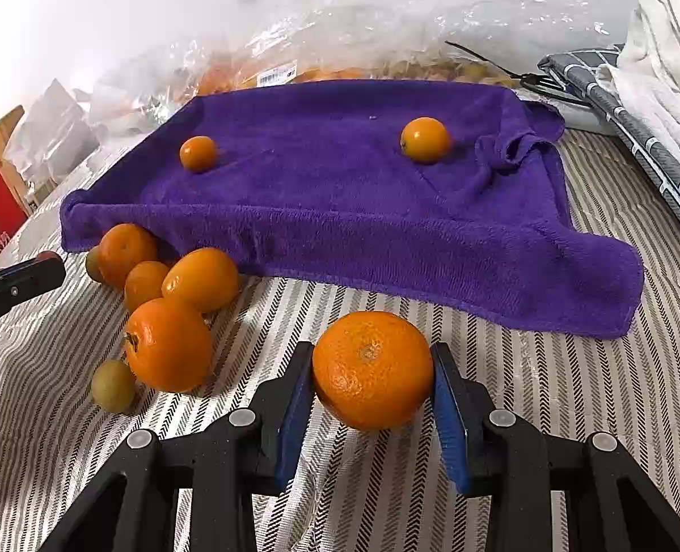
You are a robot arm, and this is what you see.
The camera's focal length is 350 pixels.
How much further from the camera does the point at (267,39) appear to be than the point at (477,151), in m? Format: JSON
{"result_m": 0.129}

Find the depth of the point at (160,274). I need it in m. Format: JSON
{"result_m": 0.164}

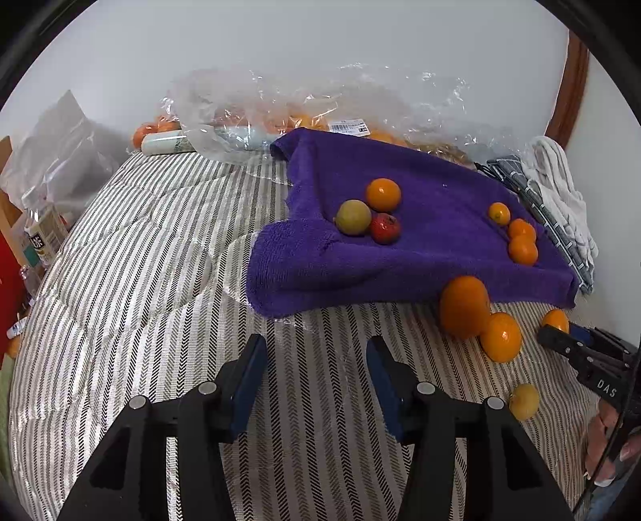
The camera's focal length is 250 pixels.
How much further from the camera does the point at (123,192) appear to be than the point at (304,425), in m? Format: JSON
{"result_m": 0.090}

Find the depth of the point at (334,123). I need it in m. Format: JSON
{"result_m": 0.302}

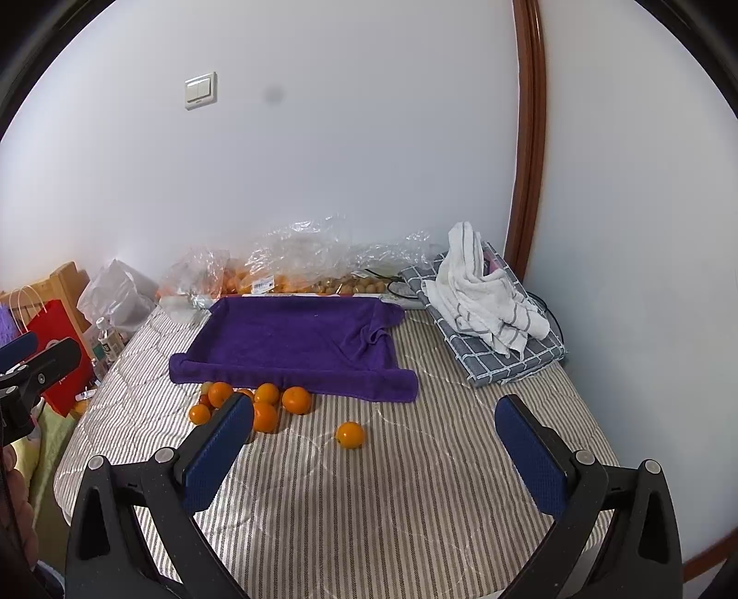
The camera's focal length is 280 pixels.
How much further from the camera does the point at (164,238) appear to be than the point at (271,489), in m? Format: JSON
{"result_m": 0.337}

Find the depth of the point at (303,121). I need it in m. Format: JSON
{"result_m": 0.506}

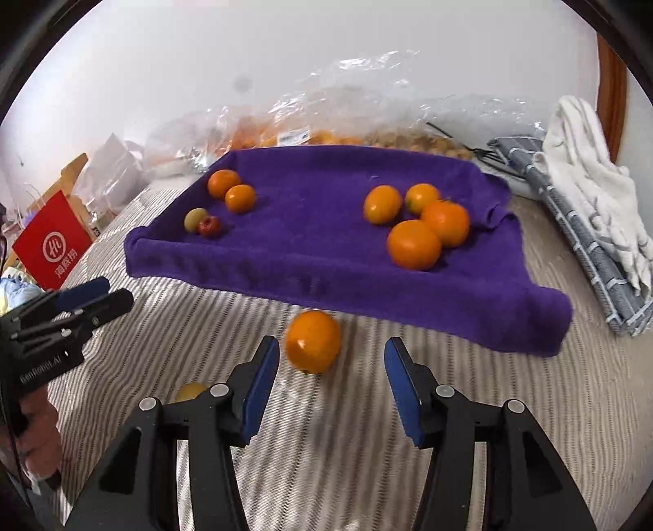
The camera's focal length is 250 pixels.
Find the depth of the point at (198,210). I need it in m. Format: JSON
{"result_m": 0.225}

